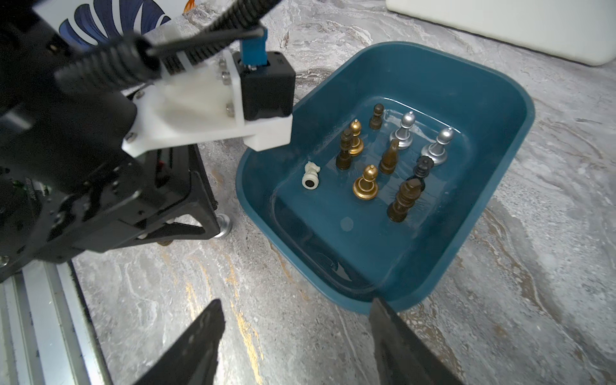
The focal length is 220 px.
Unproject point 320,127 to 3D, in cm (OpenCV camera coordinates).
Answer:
(2.5, -6.5, 24.5)

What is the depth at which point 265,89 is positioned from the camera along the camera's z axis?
0.108 m

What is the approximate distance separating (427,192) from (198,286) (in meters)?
0.238

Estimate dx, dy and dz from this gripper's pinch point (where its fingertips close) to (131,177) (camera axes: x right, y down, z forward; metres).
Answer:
(-0.080, -0.055, 0.007)

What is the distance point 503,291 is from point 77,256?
0.404 metres

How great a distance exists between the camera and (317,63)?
344 mm

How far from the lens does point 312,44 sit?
0.372 metres

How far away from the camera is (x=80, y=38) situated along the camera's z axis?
1.505 feet

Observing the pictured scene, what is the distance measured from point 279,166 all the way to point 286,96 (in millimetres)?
114

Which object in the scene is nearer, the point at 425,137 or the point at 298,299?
the point at 298,299

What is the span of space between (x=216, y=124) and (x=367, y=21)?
1.356 ft

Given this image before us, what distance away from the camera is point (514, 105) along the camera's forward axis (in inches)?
7.39

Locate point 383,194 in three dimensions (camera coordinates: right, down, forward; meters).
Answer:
(0.088, 0.006, 0.222)

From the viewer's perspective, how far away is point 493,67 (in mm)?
298

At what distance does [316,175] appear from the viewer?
0.233 meters

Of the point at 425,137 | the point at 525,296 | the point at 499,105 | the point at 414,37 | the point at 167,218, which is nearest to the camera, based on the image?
the point at 167,218

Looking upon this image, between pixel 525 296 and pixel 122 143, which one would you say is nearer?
pixel 122 143

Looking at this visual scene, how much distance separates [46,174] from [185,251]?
0.138 metres

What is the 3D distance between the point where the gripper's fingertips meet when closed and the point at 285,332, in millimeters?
100

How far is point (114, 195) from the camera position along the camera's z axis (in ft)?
0.332

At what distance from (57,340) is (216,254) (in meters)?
0.149

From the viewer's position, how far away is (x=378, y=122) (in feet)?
0.848

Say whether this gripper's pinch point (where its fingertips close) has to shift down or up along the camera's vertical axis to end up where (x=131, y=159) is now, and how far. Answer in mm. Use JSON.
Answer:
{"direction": "up", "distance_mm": 64}

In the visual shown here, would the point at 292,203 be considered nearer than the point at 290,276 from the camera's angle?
No

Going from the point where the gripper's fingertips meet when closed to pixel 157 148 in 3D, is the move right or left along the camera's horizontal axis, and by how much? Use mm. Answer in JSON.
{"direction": "left", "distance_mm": 70}

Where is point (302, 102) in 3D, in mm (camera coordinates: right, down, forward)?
(4, -77, 209)

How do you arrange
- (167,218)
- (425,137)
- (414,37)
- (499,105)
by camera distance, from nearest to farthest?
(167,218)
(499,105)
(425,137)
(414,37)
